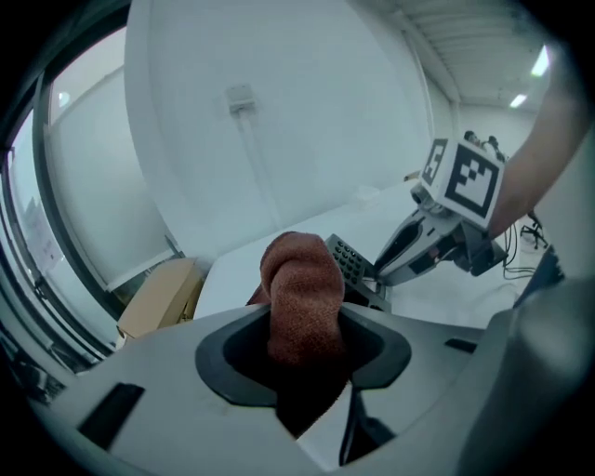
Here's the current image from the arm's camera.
**The bunched rust-brown cloth — depth? Write 'missing' for anything that's not in the picture.**
It's about 81 mm away.

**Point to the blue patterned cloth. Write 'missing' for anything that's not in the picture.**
missing

**Judge whether the spot at pixel [301, 276] lies more than 100 mm away from the camera. (Y/N)**
N

**Can you tell how far the spot at pixel [202, 230] is from the camera?**
Approximately 415 mm.

